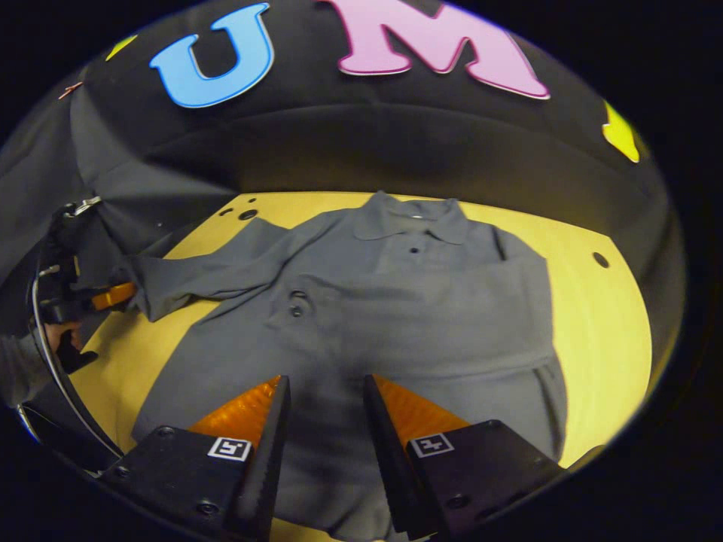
the surface at (x=160, y=339) depth (from camera): 26.0 centimetres
the surface at (x=152, y=233) depth (from camera): 52.1 centimetres
the surface at (x=261, y=244) depth (from camera): 38.7 centimetres
